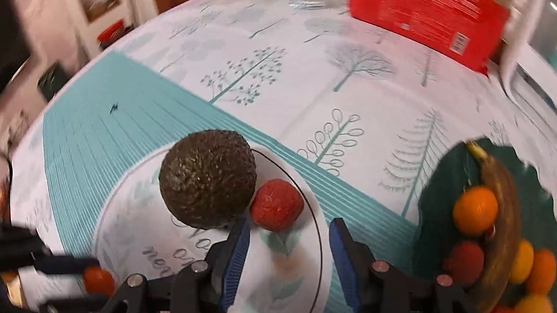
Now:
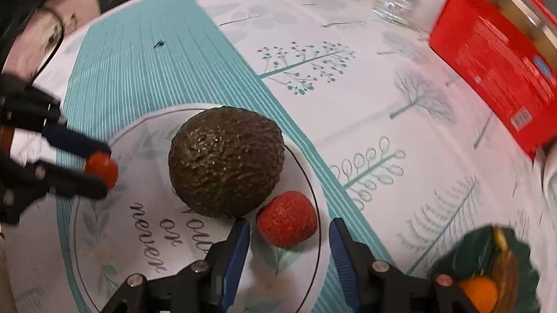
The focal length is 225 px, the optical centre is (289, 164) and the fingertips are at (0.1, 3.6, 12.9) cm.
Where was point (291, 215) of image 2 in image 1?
[277, 198]
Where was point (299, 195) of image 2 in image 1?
[277, 180]
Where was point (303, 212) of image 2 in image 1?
[286, 192]
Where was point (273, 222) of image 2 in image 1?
[264, 210]
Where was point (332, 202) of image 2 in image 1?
[309, 178]
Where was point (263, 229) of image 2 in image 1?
[258, 219]
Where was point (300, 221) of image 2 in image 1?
[285, 199]
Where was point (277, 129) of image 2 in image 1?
[239, 136]
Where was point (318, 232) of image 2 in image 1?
[306, 204]
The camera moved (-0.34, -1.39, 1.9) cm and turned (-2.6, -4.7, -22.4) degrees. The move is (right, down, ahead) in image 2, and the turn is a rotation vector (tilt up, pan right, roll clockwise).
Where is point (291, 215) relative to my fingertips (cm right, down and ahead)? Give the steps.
In image 1: (277, 198)
Lens distortion: small
Corrected for the turn = (277, 198) rotated by (2.6, 4.7, 22.4) degrees = (285, 184)
Shift in y = 184 - 215 = -31 px
Pixels from centre = 184 - 164 = 20 px
Depth = (focal length * move down - pixels from centre * move ahead) / shift = (225 * (-1.39) - 20 * 1.9) / (-31) = (-312.75 - 38) / (-31) = -350.75 / (-31) = 11.3 cm
Right of the camera = (x - centre x) * depth / focal length = (291 - 289) * 11.3 / 225 = 0.1 cm
Down from the camera = (y - centre y) * depth / focal length = (215 - 164) * 11.3 / 225 = 2.6 cm
From the fingertips = (right, down, depth) - fingertips = (0.1, 2.6, 11.3) - (0.1, 3.6, 12.9) = (0.0, -1.0, -1.6) cm
If I closed now, would that point be between the fingertips? maybe
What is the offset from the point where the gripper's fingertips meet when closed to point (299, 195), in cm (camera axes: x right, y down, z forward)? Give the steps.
In image 1: (277, 180)
Lens distortion: small
Corrected for the turn = (277, 180) rotated by (2.6, 4.7, 22.4) degrees = (292, 168)
Shift in y = 168 - 195 = -27 px
Pixels from centre = 168 - 164 = 4 px
Depth = (focal length * move down - pixels from centre * move ahead) / shift = (225 * (-1.39) - 4 * 1.9) / (-27) = (-312.75 - 7.6) / (-27) = -320.35 / (-27) = 11.9 cm
Right of the camera = (x - centre x) * depth / focal length = (299 - 289) * 11.9 / 225 = 0.5 cm
Down from the camera = (y - centre y) * depth / focal length = (195 - 164) * 11.9 / 225 = 1.6 cm
From the fingertips = (right, down, depth) - fingertips = (0.5, 1.6, 11.9) - (0.1, 3.6, 12.9) = (0.4, -2.0, -1.0) cm
If I closed now, would that point be between the fingertips? no
